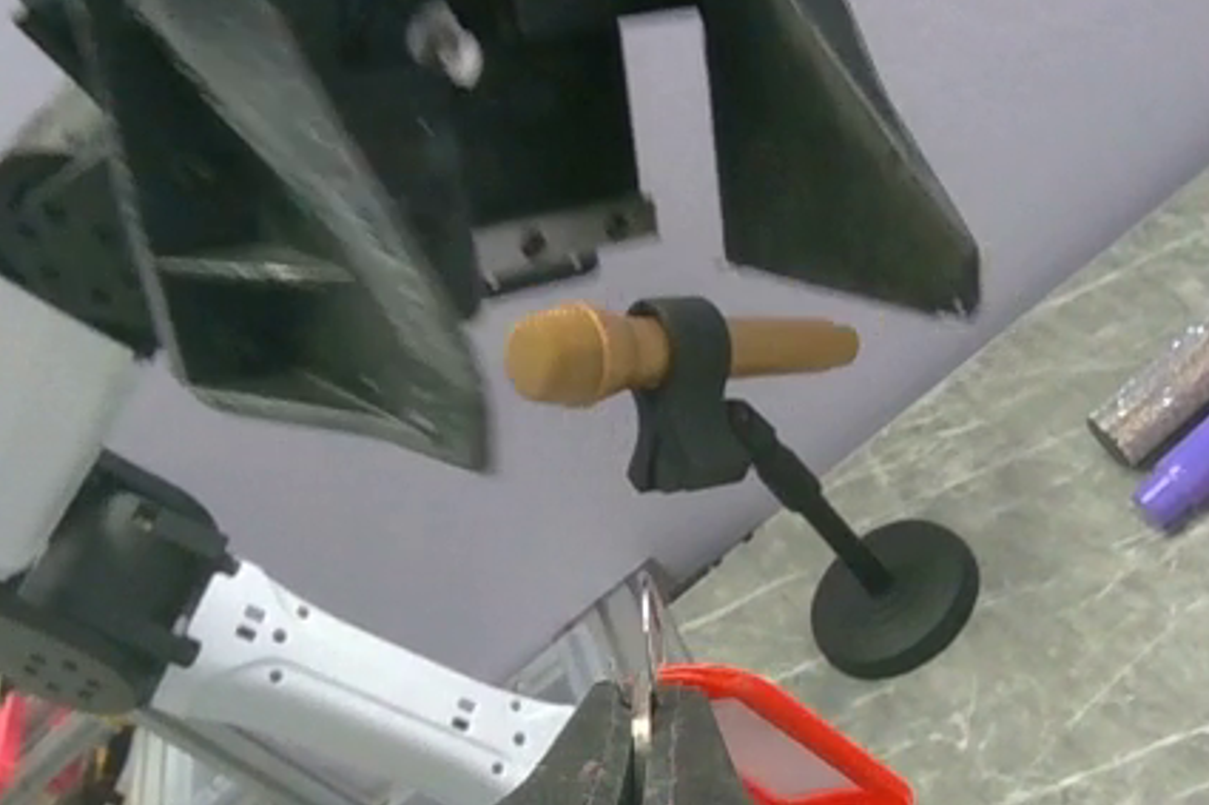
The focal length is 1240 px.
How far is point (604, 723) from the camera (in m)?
0.125
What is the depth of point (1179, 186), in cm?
88.4
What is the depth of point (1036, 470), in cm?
76.3
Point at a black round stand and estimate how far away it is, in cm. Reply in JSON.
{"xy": [880, 630], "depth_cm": 74.1}
